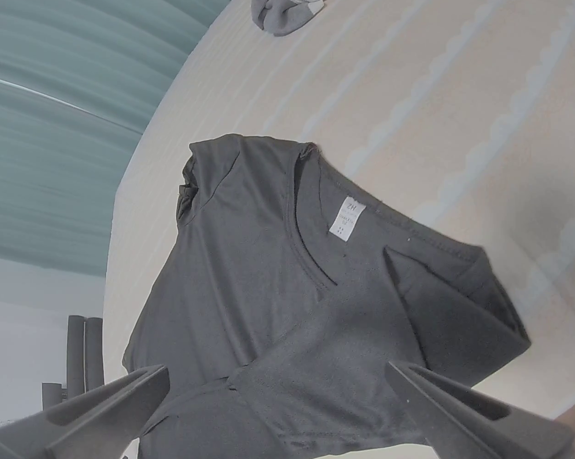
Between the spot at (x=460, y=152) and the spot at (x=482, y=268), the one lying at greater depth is the spot at (x=460, y=152).
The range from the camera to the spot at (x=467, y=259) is 122 millimetres.
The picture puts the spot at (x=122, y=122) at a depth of 1287 millimetres.
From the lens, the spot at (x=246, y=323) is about 223 millimetres away.
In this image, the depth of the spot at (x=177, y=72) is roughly 1226 millimetres.
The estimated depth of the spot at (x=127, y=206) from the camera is 871 millimetres.
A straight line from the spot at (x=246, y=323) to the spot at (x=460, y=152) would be 232 millimetres long.
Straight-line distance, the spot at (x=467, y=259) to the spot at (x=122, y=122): 1811 millimetres.
